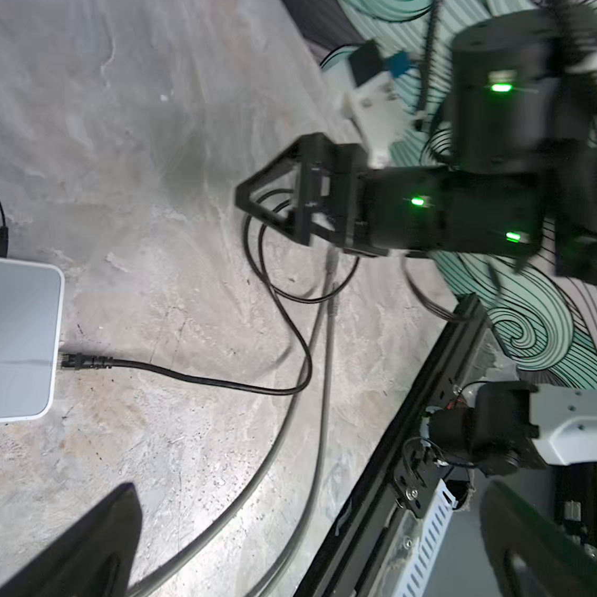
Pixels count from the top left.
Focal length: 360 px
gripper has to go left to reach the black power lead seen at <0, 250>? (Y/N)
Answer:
Y.
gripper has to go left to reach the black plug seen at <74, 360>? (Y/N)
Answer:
Y.
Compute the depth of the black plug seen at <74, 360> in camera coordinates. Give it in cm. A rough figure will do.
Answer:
27 cm.
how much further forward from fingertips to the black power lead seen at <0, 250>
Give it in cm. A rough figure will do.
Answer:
19 cm.
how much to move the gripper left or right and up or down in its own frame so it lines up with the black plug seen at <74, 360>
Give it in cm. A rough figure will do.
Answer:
Left 18 cm / down 8 cm.
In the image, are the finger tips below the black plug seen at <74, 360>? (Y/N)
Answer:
Y.
